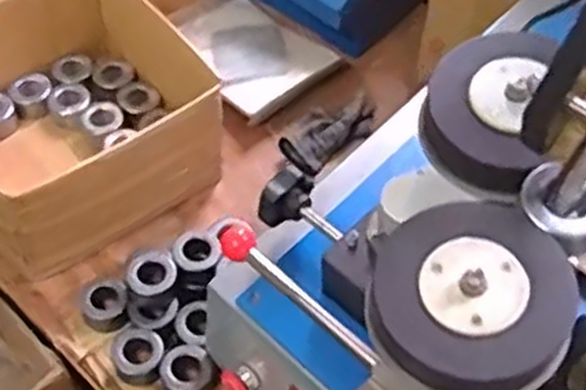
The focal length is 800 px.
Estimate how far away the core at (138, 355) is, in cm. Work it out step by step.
Endpoints: (137, 326), (137, 385)
Real size ~ 7.0 cm
Size in the image = 385 - 326 = 59 px
Depth = focal length * real size / size in the image = 800 * 7.0 / 59 = 94.9 cm
